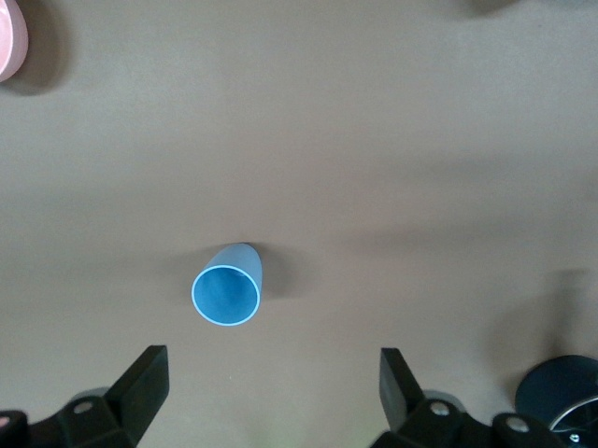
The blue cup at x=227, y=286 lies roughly 0.342 m from the fingertips.
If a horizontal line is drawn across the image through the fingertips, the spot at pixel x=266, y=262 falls above it.
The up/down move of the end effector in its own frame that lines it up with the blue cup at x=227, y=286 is 0.061 m down.
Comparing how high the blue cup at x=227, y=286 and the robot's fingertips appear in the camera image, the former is higher.
